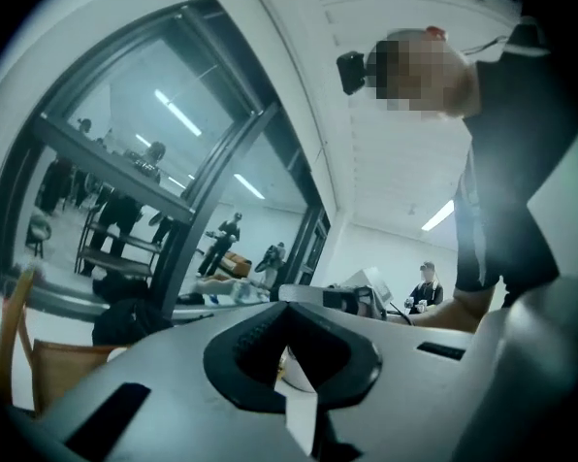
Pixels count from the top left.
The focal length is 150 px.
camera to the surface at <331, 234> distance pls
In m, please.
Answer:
3.047 meters
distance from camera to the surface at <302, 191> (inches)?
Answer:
80.7 inches
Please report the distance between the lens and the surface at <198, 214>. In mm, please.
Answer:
674 millimeters
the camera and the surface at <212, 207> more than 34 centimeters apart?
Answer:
yes
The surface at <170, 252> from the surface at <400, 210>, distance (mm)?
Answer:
3658 millimeters
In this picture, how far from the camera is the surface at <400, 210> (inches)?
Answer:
105.5 inches
